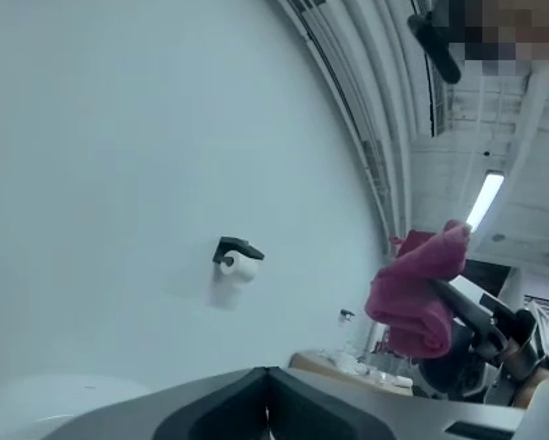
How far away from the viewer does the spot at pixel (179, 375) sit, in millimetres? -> ~546 millimetres.
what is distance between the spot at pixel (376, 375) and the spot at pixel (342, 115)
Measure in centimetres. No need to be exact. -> ~213 centimetres.
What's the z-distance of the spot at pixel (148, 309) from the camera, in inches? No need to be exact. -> ~20 inches.
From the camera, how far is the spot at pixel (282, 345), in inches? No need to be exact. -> ~42 inches.
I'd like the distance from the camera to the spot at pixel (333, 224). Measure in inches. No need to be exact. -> ~63 inches.
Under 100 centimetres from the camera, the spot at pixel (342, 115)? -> No.
